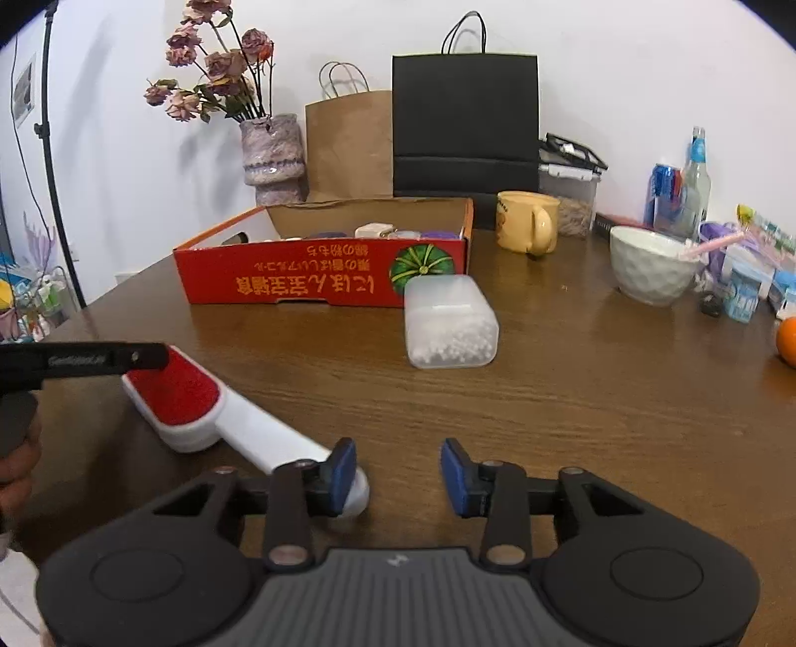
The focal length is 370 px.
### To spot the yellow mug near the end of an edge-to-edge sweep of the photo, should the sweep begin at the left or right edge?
left

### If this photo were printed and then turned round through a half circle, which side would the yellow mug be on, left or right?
left

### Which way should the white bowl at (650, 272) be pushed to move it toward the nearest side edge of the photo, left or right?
right

